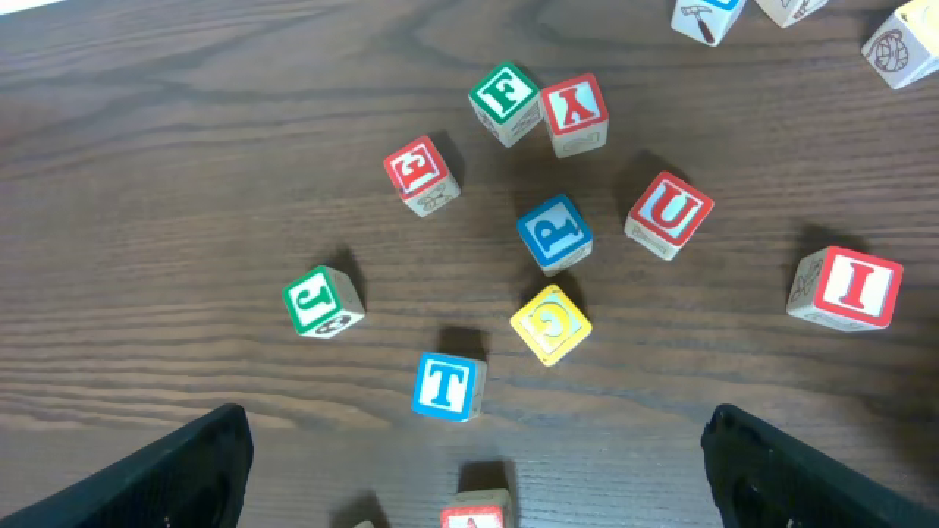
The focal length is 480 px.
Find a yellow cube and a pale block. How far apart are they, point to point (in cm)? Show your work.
Yellow cube: pixel (552, 324), depth ~ 23.3 cm
Pale block: pixel (706, 28), depth ~ 26.4 cm
Offset in the image plane ~ 18.6 cm
Depth offset = 26.4 - 23.3 = 3.1 cm
Total distance = sqrt(offset in the image plane**2 + depth offset**2) = sqrt(18.6**2 + 3.1**2) = 18.9 cm
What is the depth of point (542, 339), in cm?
23.3
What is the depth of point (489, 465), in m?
0.26
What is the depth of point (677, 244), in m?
0.23
